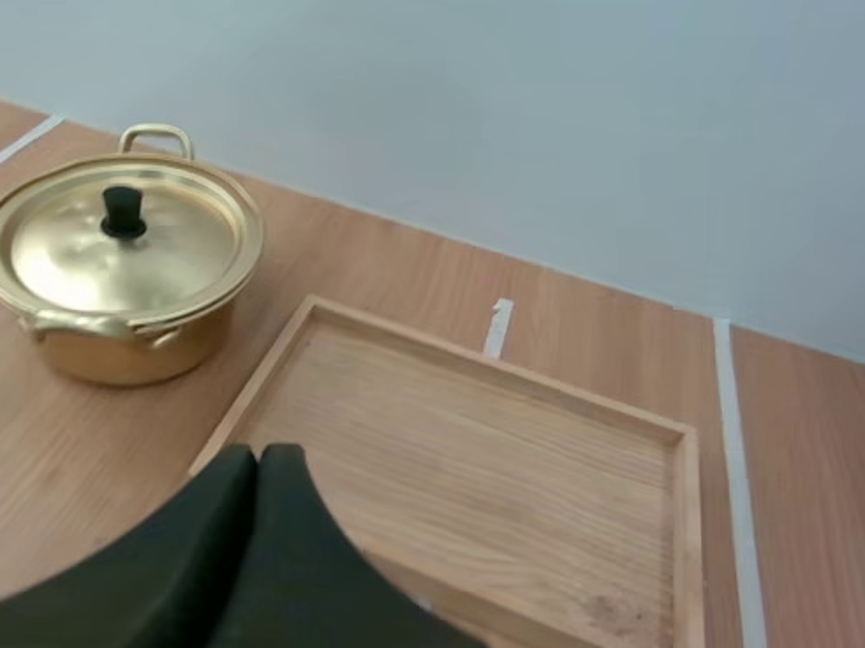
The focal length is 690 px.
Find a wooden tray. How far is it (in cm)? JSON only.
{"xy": [529, 502], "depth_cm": 37.8}
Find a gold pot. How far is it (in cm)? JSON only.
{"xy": [120, 256], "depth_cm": 39.6}
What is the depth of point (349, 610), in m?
0.06
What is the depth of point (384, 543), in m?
0.35
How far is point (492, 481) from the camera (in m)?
0.39
